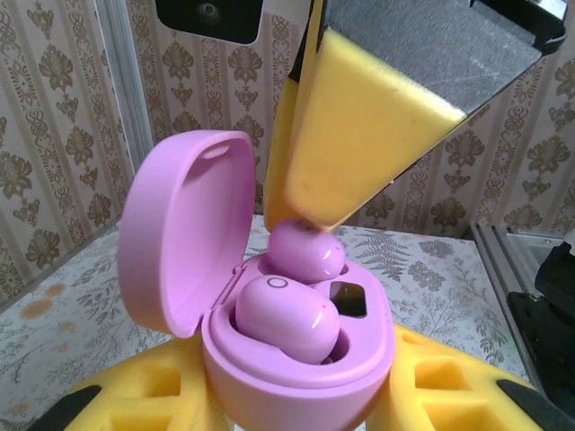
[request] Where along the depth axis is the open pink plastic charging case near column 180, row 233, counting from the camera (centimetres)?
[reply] 7.6
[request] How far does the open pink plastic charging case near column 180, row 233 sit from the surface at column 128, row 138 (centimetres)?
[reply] 78.8
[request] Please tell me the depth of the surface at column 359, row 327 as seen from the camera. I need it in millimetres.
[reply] 69
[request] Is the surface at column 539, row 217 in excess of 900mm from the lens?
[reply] Nope
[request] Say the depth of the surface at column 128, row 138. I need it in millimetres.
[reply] 768
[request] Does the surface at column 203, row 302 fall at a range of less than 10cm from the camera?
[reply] Yep
